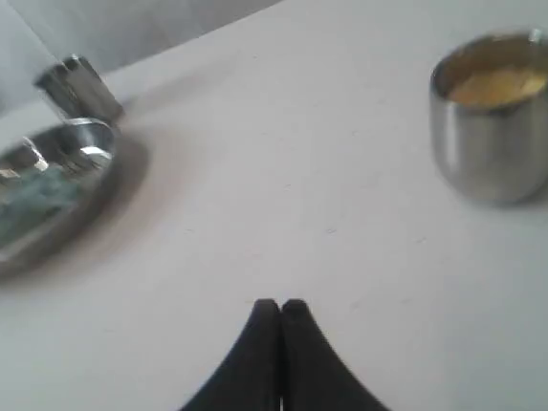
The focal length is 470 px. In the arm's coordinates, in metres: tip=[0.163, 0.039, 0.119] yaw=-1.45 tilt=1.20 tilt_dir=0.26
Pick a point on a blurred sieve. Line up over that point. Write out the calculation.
Blurred sieve: pixel (37, 190)
Going straight down, the gripper lands: below the picture
Gap right in the picture ≈ -0.301 m
Gap up in the picture ≈ 0.301 m
Picture right, in the arm's axes = (cos(yaw), sin(yaw)) = (cos(-1.45), sin(-1.45)) = (0.121, -0.993)
Picture up, in the arm's axes = (-sin(yaw), cos(yaw)) = (0.993, 0.121)
Move = gap right × picture right + gap up × picture up = -0.301 × (0.121, -0.993) + 0.301 × (0.993, 0.121) = (0.262, 0.335) m
New position = tip + move = (0.163, 0.039) + (0.262, 0.335) = (0.425, 0.374) m
Length of the move = √(0.262² + 0.335²) = 0.425 m
Lined up already (within 0.02 m)? 0.425 ≥ 0.02, so no
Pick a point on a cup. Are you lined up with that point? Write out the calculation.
Cup: pixel (498, 124)
Going straight down, the gripper lands: below the picture
Gap right in the picture ≈ 0.096 m
Gap up in the picture ≈ 0.140 m
Picture right, in the arm's axes = (cos(yaw), sin(yaw)) = (cos(-1.45), sin(-1.45)) = (0.121, -0.993)
Picture up, in the arm's axes = (-sin(yaw), cos(yaw)) = (0.993, 0.121)
Move = gap right × picture right + gap up × picture up = 0.096 × (0.121, -0.993) + 0.140 × (0.993, 0.121) = (0.151, -0.078) m
New position = tip + move = (0.163, 0.039) + (0.151, -0.078) = (0.314, -0.039) m
Length of the move = √(0.151² + (-0.078)²) = 0.170 m
Lined up (within 0.02 m)? 0.170 ≥ 0.02, so no
